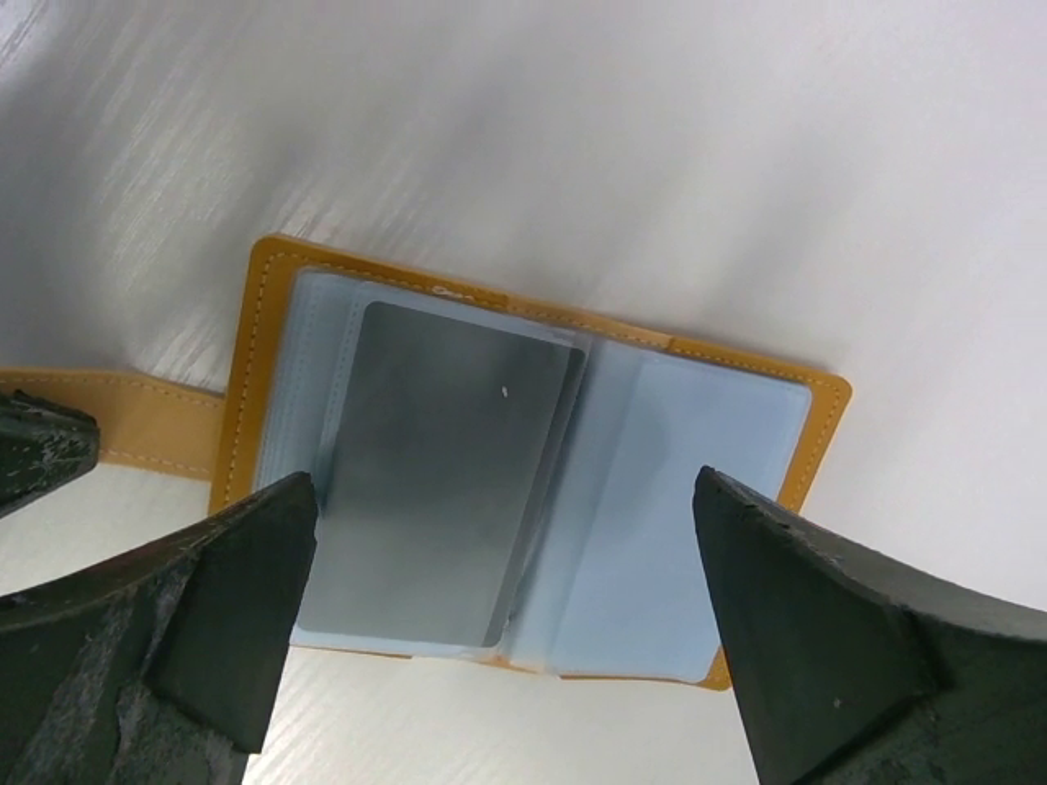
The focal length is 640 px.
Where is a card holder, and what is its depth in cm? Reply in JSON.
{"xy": [485, 535], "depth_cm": 16.4}
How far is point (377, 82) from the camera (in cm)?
13.7
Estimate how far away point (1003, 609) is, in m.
0.076
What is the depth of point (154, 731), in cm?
8.1
